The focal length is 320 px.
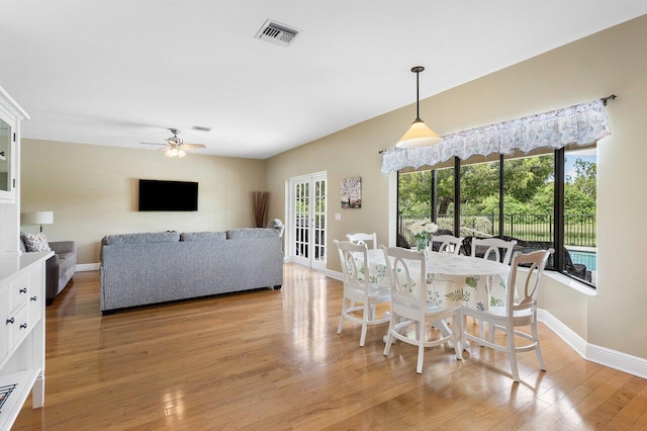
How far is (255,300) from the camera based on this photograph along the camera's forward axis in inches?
169

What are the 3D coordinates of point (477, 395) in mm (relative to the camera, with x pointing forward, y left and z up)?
(2111, -1005, -1170)

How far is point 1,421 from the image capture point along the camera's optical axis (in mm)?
1453

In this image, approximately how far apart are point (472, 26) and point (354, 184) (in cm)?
302

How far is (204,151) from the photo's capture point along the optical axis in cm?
738

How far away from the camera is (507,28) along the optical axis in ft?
8.35

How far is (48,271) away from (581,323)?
228 inches

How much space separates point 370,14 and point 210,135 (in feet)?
13.9

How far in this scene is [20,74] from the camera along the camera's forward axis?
325cm

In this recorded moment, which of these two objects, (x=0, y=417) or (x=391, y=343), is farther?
(x=391, y=343)

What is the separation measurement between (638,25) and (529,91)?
33.2 inches

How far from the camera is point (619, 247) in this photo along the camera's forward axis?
8.18 ft

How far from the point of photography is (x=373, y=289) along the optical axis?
309 centimetres

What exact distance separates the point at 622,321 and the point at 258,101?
4185 millimetres

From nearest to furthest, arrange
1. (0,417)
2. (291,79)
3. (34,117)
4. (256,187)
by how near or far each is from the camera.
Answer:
(0,417) → (291,79) → (34,117) → (256,187)

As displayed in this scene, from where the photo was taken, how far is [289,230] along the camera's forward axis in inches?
298

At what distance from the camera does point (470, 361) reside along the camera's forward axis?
258 centimetres

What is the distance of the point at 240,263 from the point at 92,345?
1959 mm

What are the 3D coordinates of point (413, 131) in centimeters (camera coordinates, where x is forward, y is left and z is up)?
(293, -82, 76)

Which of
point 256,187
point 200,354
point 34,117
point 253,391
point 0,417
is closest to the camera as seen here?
point 0,417

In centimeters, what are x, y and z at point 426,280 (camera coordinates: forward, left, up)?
(243, -77, -49)

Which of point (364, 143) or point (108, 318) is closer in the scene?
point (108, 318)
